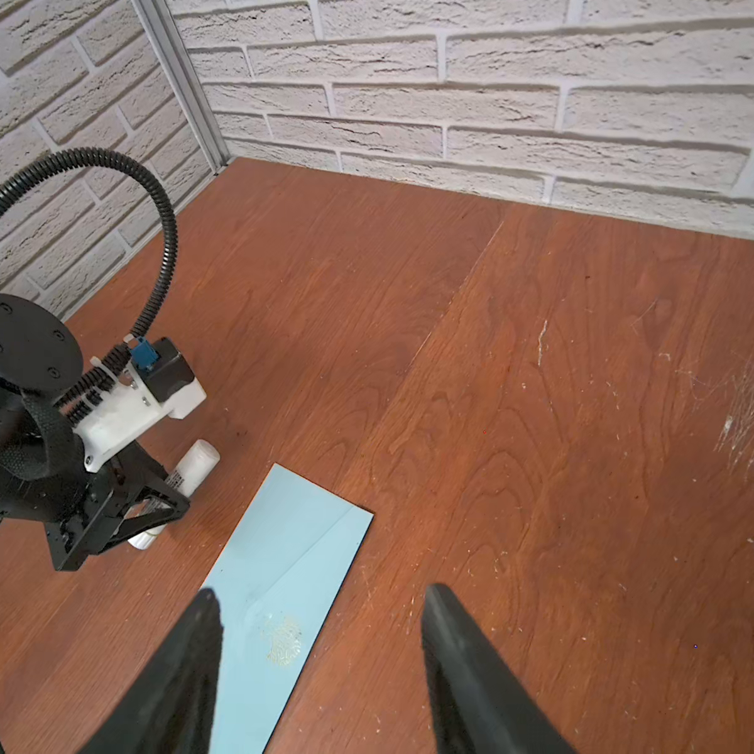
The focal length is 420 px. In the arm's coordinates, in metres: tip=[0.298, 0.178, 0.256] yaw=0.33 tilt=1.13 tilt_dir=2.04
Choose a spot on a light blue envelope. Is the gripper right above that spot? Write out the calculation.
Light blue envelope: pixel (276, 577)
Spot straight below the gripper: (419, 673)
Error right in the picture ≈ -0.107 m
Error up in the picture ≈ 0.064 m
Picture right, in the arm's axes = (cos(yaw), sin(yaw)) = (cos(0.33), sin(0.33)) = (0.946, 0.324)
Picture up, in the arm's axes = (-sin(yaw), cos(yaw)) = (-0.324, 0.946)
Move = error right × picture right + error up × picture up = -0.107 × (0.946, 0.324) + 0.064 × (-0.324, 0.946) = (-0.122, 0.026) m
Goal = tip + move = (0.298, 0.178) + (-0.122, 0.026) = (0.176, 0.204) m
Distance to move = √((-0.122)² + 0.026²) = 0.125 m
Lined up (within 0.02 m)? 0.125 ≥ 0.02, so no
